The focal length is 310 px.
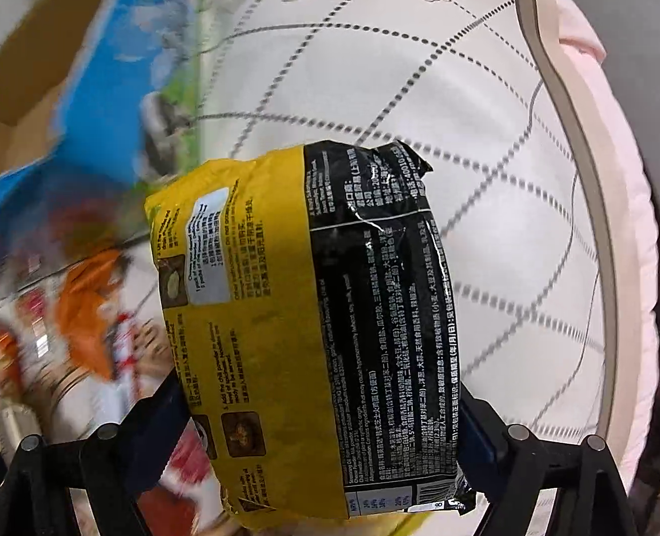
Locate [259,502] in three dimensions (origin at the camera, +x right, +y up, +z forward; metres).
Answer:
(-0.024, -0.083, 0.084)

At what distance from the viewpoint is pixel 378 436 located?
7.9 centimetres

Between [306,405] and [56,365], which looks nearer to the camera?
[306,405]

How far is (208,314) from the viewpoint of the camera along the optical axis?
0.08m

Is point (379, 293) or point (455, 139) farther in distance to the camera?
point (455, 139)

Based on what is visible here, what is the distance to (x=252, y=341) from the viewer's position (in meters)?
0.08

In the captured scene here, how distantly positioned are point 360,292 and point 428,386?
3.2cm

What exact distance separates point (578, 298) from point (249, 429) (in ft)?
0.62

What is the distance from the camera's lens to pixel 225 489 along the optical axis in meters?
0.09

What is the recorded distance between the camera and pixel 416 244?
7.8 cm

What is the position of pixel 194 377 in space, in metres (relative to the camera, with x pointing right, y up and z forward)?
(-0.041, -0.034, 0.085)

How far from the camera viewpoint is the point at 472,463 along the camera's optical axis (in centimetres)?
6.8

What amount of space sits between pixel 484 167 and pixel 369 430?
0.14 meters

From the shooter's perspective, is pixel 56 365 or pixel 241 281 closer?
pixel 241 281

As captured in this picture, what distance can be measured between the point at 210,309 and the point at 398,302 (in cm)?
5.3

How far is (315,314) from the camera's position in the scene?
0.266 feet

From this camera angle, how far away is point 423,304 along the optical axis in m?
0.08

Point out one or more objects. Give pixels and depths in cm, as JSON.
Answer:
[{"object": "bed", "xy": [490, 107], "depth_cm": 15.3}, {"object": "yellow-and-black noodle pack", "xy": [309, 333], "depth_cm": 8.1}]
